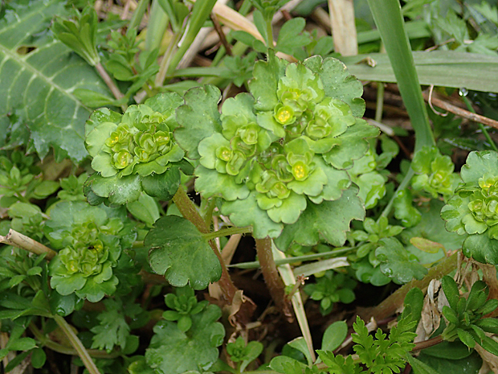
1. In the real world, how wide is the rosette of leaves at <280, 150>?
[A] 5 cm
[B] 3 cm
A
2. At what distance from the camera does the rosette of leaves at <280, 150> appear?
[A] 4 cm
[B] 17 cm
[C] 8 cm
B
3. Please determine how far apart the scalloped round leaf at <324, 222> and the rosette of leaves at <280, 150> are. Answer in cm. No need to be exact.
2 cm.
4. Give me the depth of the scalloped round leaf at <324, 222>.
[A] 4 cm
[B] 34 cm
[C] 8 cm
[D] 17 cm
D
